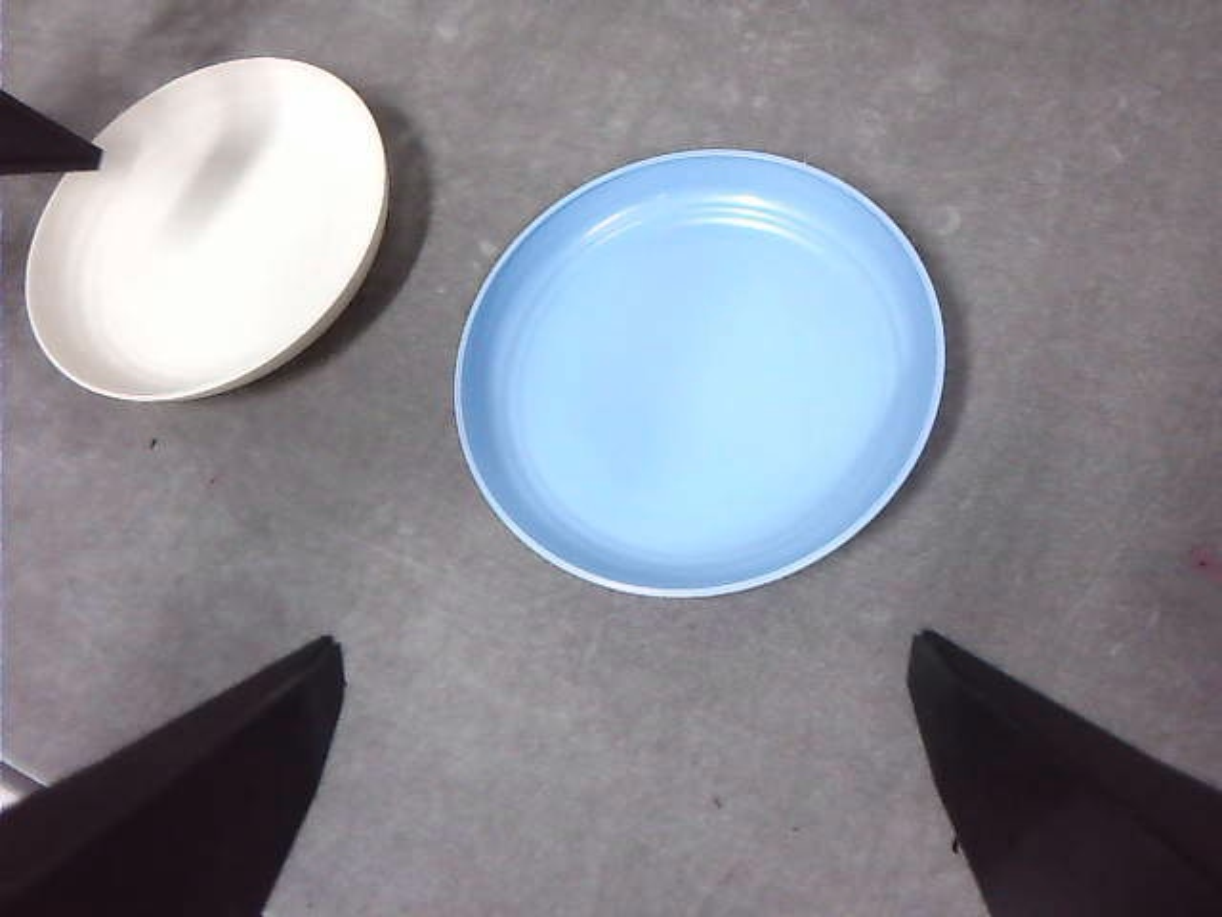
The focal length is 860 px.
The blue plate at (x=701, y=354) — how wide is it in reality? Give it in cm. 19.8 cm
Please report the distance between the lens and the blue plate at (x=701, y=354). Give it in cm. 37.5 cm
